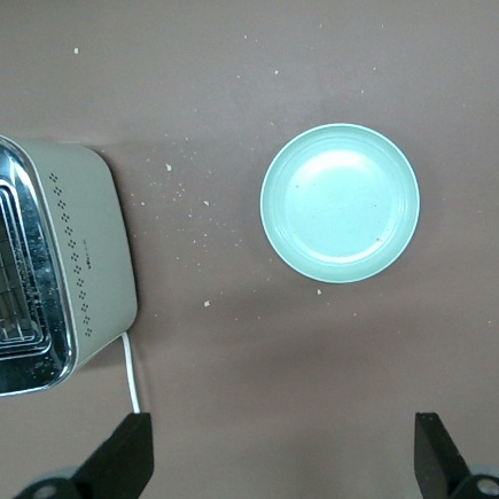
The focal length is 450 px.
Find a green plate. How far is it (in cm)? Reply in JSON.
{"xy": [338, 203], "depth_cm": 57.1}
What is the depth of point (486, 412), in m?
0.625
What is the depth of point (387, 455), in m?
0.635
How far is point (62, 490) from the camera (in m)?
0.104
